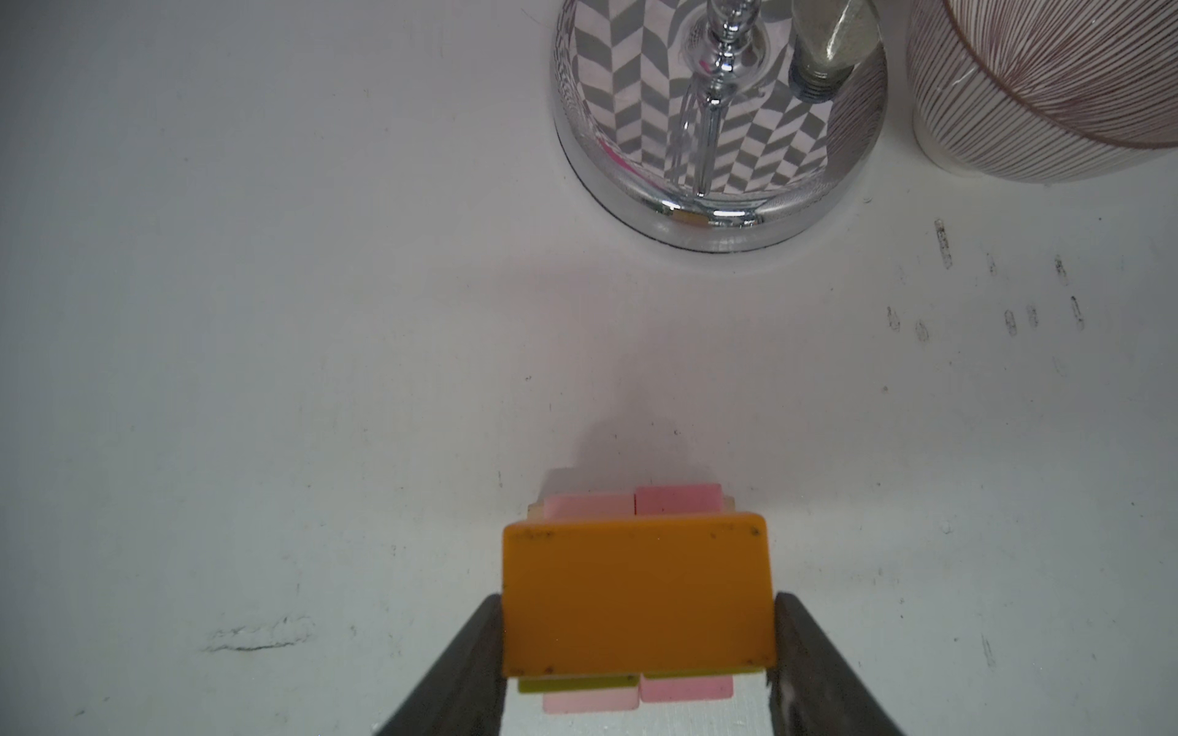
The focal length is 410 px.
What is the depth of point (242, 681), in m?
0.151
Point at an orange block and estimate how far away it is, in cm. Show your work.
Pixel: (640, 594)
Endpoints: (502, 600), (772, 592)
Apparent size = sqrt((772 - 502)**2 + (600 - 592)**2) = 270 px
Physical size ~ 5.6 cm
Depth = focal length * physical size / apparent size = 410 * 5.6 / 270 = 8.5 cm
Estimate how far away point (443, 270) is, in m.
0.180
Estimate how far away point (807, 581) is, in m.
0.158
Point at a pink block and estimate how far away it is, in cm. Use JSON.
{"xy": [681, 691], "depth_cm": 12.7}
